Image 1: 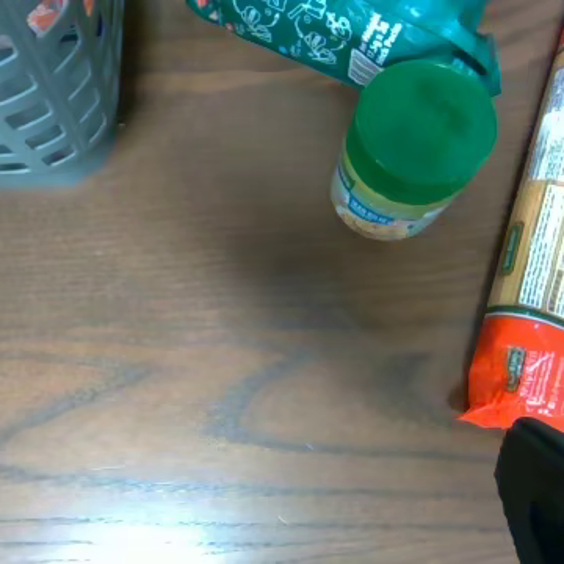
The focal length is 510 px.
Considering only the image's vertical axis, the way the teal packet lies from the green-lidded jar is up.
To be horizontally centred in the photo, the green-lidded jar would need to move left.
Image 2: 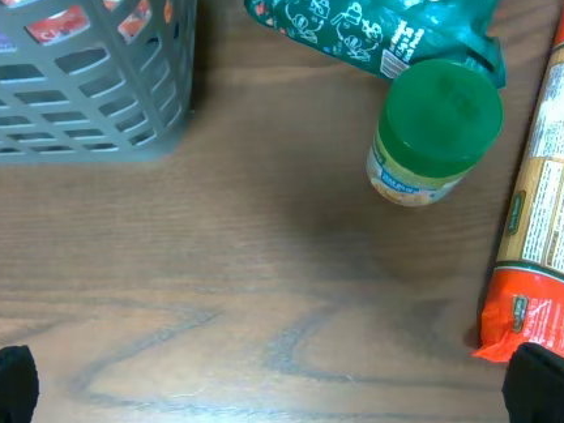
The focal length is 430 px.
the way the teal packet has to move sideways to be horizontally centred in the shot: left.
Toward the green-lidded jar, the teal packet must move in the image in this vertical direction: down.
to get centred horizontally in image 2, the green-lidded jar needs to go left.
